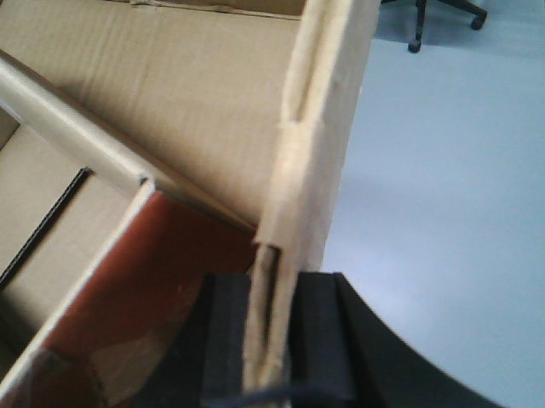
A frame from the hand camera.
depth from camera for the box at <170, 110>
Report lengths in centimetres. 30.4 cm
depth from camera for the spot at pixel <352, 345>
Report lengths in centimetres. 8.4 cm
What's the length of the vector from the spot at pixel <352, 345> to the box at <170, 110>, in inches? 10.0 in
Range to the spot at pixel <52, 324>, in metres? 0.162 m
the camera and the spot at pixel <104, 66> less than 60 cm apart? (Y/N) Y
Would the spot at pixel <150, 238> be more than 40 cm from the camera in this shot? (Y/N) N
